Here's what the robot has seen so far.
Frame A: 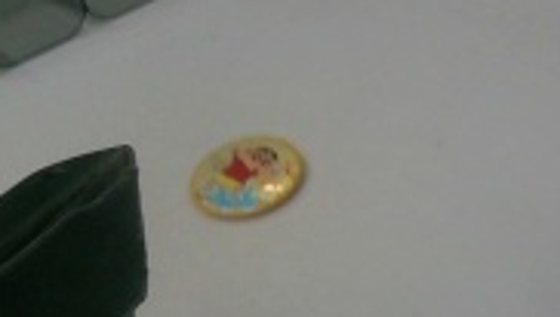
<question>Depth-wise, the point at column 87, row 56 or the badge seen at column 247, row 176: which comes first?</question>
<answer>The badge seen at column 247, row 176.</answer>
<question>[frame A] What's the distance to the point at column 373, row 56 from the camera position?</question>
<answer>Approx. 12.8 inches.</answer>
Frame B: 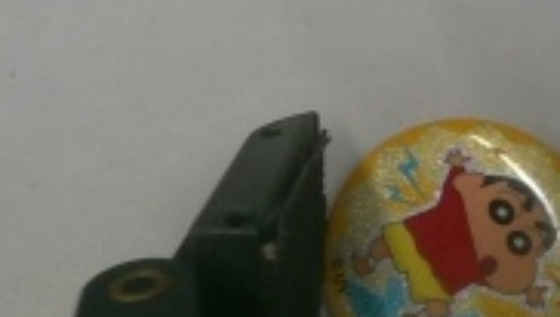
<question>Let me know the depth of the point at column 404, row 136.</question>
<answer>Approx. 4.4 inches.</answer>
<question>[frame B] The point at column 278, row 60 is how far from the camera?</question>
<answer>Approx. 5.0 inches.</answer>
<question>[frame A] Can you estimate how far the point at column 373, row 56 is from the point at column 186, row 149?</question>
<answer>Approx. 4.0 inches.</answer>
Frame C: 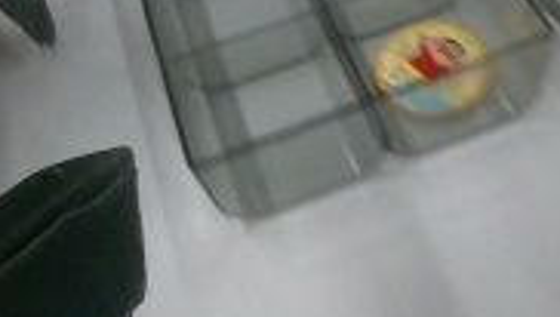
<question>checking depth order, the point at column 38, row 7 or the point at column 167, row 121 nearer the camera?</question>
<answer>The point at column 38, row 7.</answer>
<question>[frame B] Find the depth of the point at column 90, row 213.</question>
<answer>Approx. 4.7 inches.</answer>
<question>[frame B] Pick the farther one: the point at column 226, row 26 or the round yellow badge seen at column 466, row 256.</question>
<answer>The point at column 226, row 26.</answer>
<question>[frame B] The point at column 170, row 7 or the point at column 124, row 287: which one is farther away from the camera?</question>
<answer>The point at column 170, row 7.</answer>
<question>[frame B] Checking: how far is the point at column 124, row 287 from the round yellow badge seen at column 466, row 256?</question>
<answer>Approx. 2.1 inches.</answer>
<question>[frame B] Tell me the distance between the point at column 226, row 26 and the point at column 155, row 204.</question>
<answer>Approx. 1.5 inches.</answer>
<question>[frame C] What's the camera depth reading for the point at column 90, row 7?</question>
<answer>Approx. 12.4 inches.</answer>
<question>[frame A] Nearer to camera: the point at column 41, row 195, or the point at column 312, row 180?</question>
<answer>The point at column 41, row 195.</answer>
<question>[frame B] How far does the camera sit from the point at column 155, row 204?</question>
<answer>Approx. 4.7 inches.</answer>
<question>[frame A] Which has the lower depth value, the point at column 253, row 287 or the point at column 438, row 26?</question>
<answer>The point at column 253, row 287.</answer>
